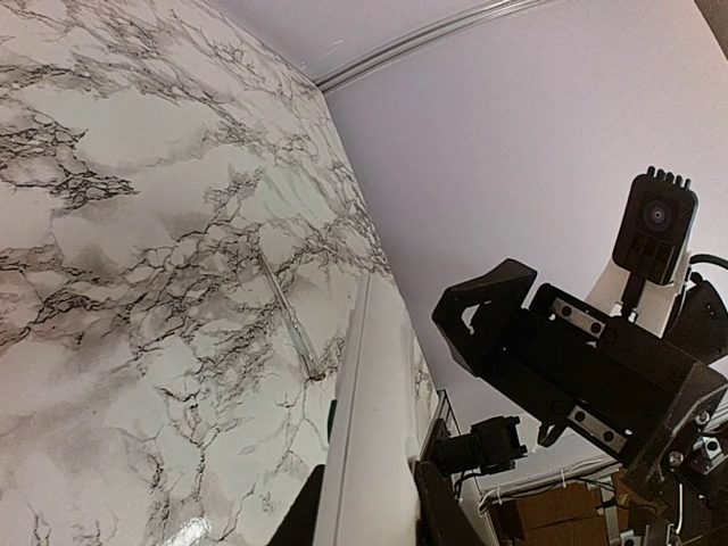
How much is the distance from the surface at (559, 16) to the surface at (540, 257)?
0.546 m.
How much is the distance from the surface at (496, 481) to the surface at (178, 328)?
0.820 m.
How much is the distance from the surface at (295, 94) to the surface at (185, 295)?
0.476 m.
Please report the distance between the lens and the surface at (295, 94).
0.592 m.
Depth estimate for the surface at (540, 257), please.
0.705 m.
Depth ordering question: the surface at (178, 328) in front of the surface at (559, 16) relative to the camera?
Yes.
